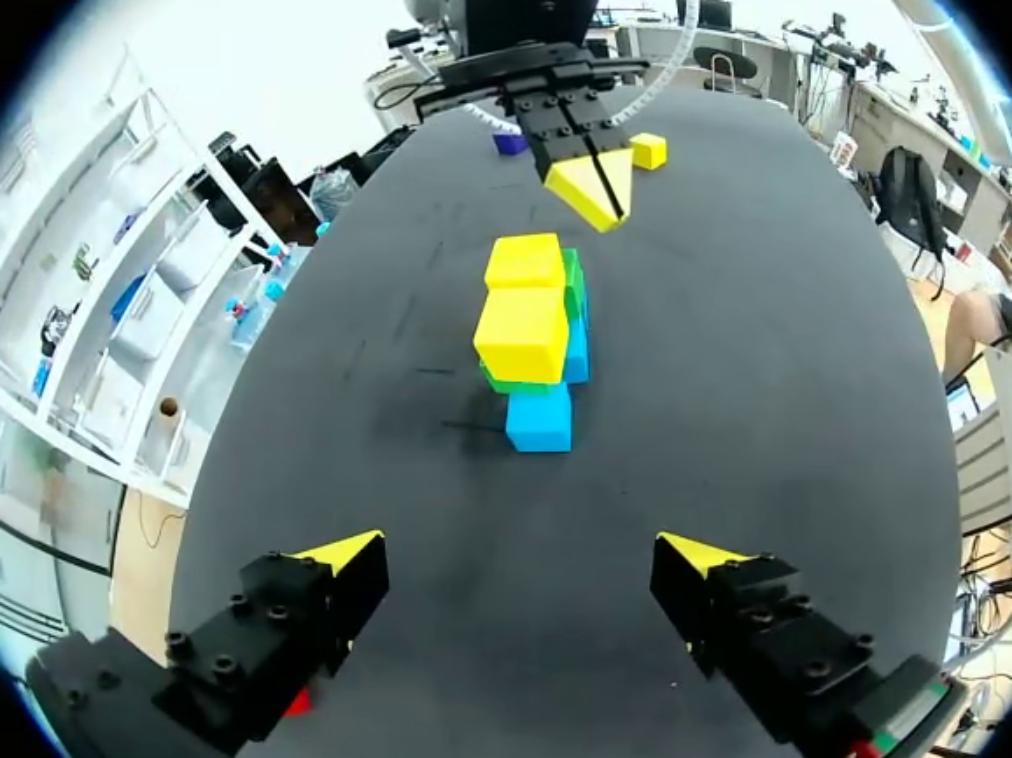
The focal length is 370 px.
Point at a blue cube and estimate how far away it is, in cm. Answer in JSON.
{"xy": [538, 426], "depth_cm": 18.4}
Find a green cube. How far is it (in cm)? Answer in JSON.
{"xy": [519, 386], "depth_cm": 16.6}
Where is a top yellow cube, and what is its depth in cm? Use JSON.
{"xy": [526, 259], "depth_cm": 15.6}
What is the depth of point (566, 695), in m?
0.145
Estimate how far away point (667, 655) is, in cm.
14.3
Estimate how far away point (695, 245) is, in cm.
25.3
